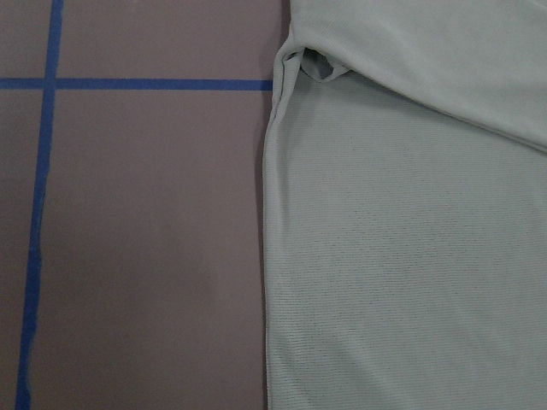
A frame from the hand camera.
lens-to-point at column 244, row 360 distance (meters):
0.288
lens-to-point at column 34, row 81 distance (meters):
0.321
lens-to-point at column 126, row 96 distance (meters):
0.326
lens-to-point at column 331, row 103 distance (meters):
0.343
